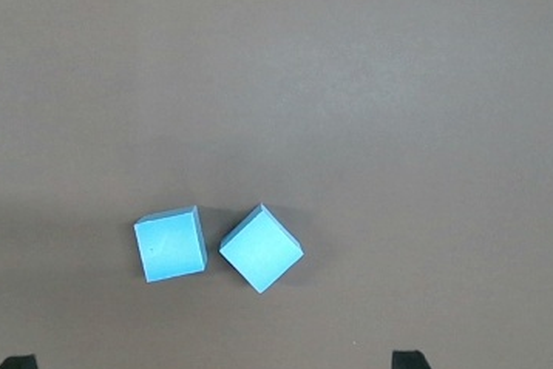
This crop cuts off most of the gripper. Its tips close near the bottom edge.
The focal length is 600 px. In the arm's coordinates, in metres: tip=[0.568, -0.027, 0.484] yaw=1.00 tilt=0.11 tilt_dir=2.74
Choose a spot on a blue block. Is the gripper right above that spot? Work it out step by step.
Blue block: at (260, 247)
Going straight down, the gripper lands at: (250, 195)
Gap right in the picture ≈ 0.011 m
Gap up in the picture ≈ -0.048 m
Picture right, in the arm's axes = (cos(yaw), sin(yaw)) = (cos(1.00), sin(1.00)) = (0.540, 0.841)
Picture up, in the arm's axes = (-sin(yaw), cos(yaw)) = (-0.841, 0.540)
Move = gap right * picture right + gap up * picture up = 0.011 * (0.540, 0.841) + (-0.048) * (-0.841, 0.540) = (0.046, -0.017) m
Goal = tip + move = (0.568, -0.027) + (0.046, -0.017) = (0.614, -0.044) m
Length of the move = sqrt(0.046^2 + (-0.017)^2) = 0.049 m
Lined up (within 0.02 m)? 0.049 >= 0.02, so no
